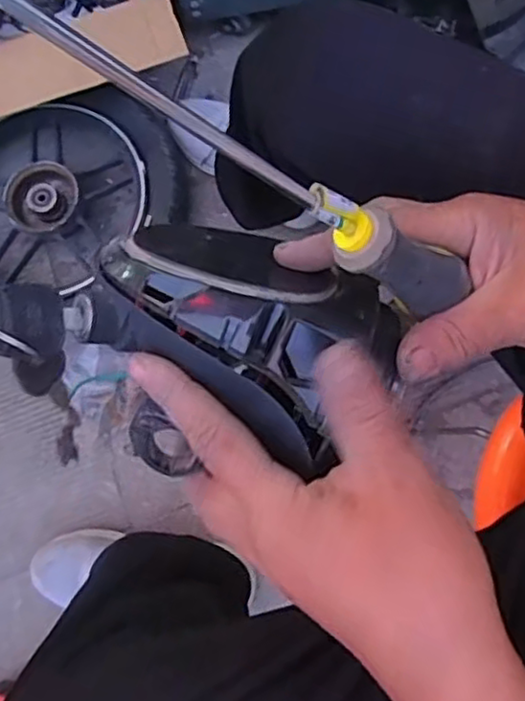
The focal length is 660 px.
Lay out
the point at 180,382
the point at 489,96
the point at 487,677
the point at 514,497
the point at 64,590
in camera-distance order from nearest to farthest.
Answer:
the point at 487,677 < the point at 180,382 < the point at 489,96 < the point at 514,497 < the point at 64,590

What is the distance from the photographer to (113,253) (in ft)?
0.93

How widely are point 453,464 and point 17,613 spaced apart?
0.57 m

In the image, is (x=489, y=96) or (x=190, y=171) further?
(x=190, y=171)

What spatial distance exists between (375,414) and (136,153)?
27.96 inches

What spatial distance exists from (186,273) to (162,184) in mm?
618

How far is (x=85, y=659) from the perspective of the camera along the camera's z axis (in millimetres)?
418

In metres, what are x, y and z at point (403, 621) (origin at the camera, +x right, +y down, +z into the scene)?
(0.048, 0.092, 0.239)

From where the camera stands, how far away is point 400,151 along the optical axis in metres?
0.42

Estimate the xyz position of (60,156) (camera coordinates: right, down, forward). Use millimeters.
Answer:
(-294, -284, 939)

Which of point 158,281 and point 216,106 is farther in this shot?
point 216,106

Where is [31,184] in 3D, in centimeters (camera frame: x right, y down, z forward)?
(-30.5, -22.1, 85.3)

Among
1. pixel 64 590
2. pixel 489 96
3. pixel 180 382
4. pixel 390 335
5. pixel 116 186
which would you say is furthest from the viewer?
pixel 116 186

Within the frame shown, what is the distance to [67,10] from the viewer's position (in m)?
0.94

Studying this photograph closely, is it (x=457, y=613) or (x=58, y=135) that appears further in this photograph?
(x=58, y=135)

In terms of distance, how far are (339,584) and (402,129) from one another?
27.6cm

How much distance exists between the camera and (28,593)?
0.86 metres

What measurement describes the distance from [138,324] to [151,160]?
2.086 ft

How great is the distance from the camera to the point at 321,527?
0.25 meters

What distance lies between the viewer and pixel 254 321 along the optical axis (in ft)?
0.91

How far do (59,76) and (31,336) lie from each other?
652 millimetres

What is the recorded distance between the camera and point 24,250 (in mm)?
914

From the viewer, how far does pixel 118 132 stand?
871 millimetres
